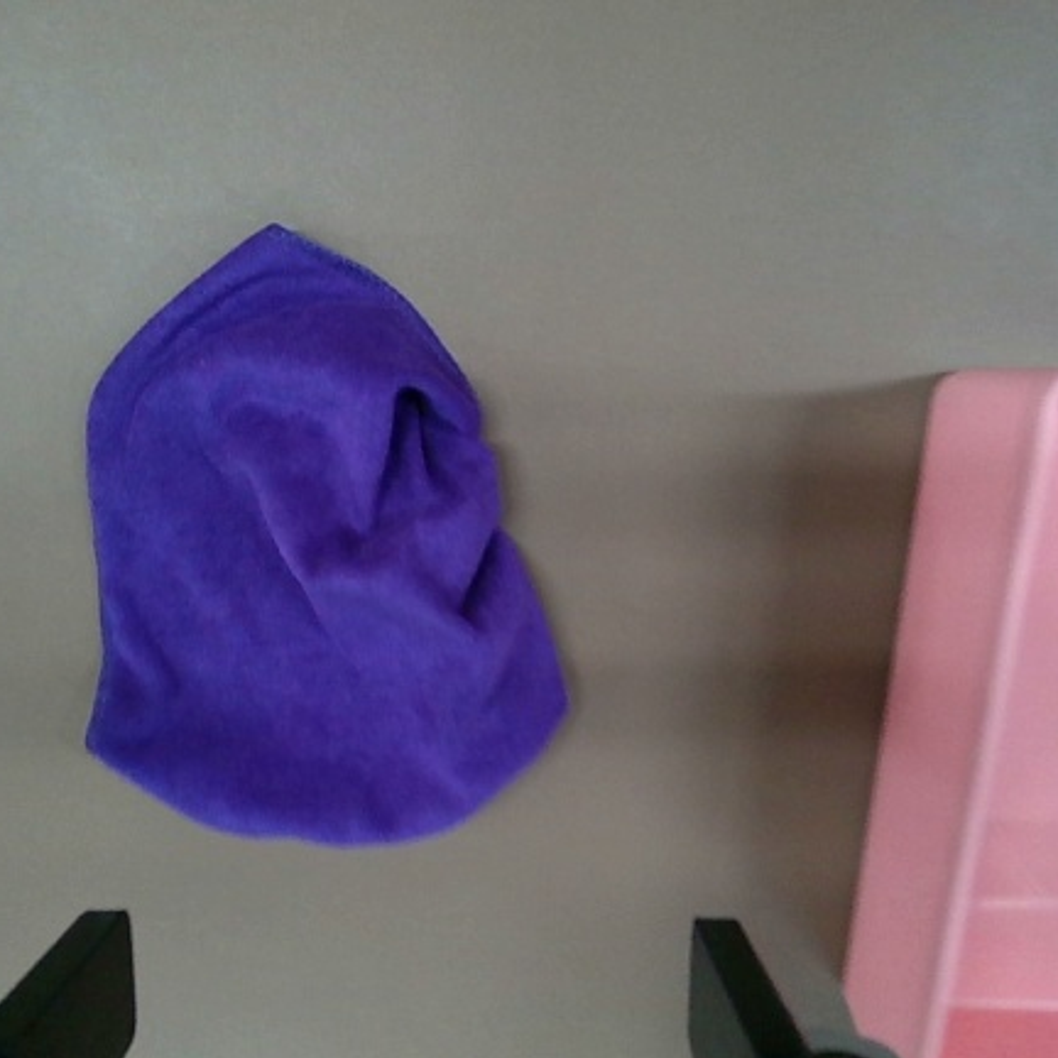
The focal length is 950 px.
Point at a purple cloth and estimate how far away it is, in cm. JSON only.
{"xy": [334, 667], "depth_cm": 41.6}
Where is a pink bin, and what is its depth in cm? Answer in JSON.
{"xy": [1056, 924], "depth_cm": 44.2}
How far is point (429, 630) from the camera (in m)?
0.373
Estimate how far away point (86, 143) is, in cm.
35.8
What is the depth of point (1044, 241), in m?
0.360
